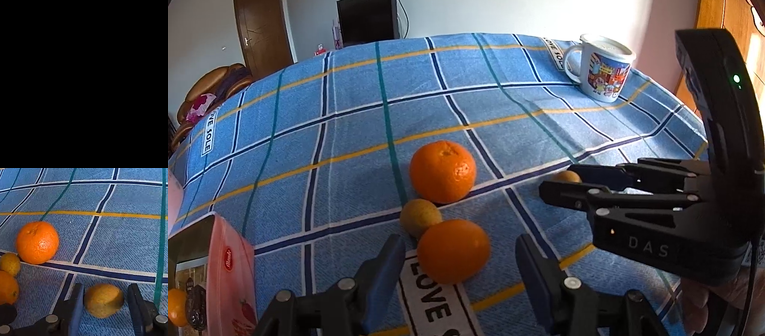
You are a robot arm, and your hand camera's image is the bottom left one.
the small yellow fruit at (10,264) depth from viewpoint (inches) = 6.1
sensor-to-spot at (152,281) distance (inches) = 4.8
the spot at (138,301) camera depth (inches) = 3.6
the spot at (128,299) distance from lens (inches) = 4.1
